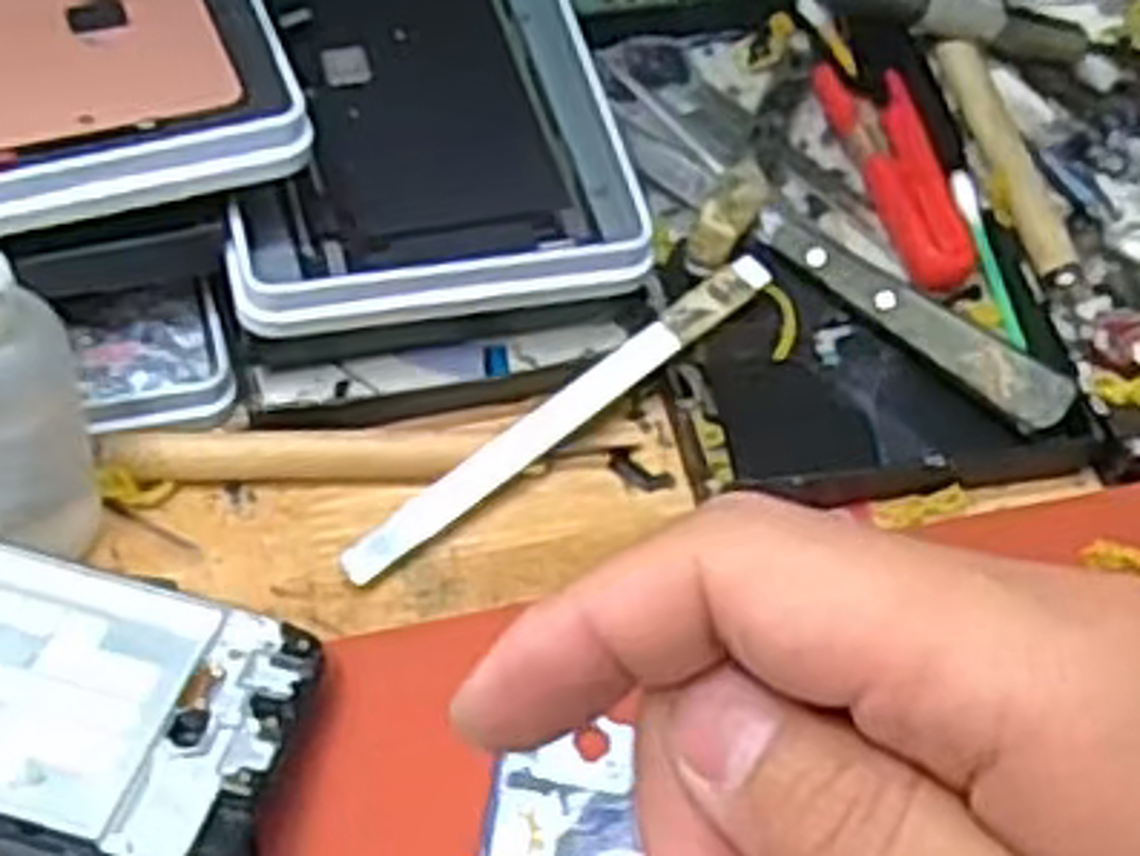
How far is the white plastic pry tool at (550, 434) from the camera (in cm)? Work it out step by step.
Edge pixels: (343, 577), (762, 267)
Real size across the view: about 12.5 cm
Apparent size = sqrt((762 - 343)^2 + (577 - 267)^2) = 521 px
Focal length: about 1600 px
Distance from the camera = focal length * real size / apparent size = 1600 * 12.5 / 521 = 38.4 cm
